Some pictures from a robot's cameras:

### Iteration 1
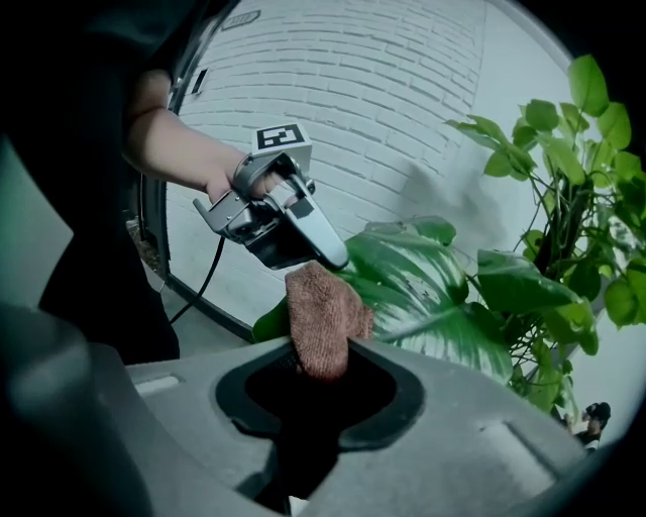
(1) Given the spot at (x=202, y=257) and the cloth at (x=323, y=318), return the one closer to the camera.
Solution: The cloth at (x=323, y=318).
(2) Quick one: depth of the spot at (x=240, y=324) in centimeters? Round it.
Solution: 86 cm.
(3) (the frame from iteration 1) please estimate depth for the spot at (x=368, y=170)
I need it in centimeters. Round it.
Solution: 45 cm.
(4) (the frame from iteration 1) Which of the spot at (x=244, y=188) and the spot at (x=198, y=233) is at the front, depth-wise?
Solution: The spot at (x=244, y=188).

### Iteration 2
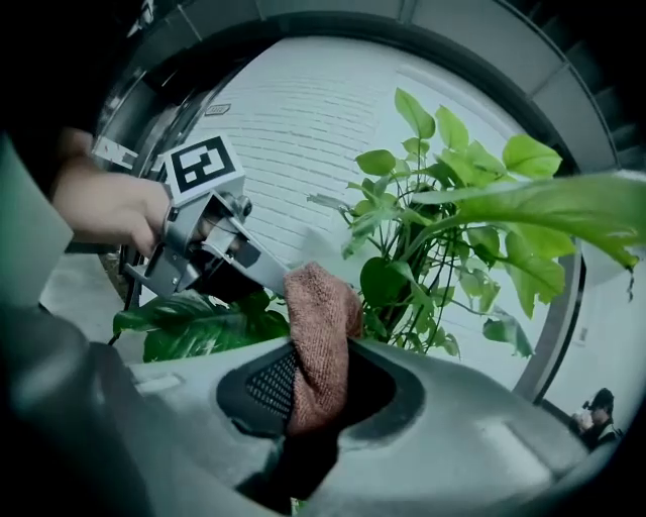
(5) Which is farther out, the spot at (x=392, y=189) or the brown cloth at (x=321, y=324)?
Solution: The spot at (x=392, y=189).
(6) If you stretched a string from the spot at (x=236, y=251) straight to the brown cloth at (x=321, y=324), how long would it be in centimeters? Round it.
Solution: 10 cm.
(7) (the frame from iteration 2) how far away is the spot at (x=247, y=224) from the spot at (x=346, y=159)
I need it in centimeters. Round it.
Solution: 60 cm.
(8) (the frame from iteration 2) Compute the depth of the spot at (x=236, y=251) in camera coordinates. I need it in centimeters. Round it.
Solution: 13 cm.
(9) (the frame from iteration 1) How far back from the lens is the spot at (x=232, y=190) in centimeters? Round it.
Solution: 15 cm.
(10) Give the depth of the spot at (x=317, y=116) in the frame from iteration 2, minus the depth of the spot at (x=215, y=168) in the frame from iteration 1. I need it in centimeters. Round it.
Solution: 55 cm.
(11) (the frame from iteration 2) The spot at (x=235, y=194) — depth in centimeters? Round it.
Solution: 14 cm.
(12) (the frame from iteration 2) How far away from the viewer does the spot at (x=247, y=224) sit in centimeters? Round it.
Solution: 72 cm.
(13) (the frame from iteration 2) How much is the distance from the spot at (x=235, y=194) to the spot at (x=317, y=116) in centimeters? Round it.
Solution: 93 cm.
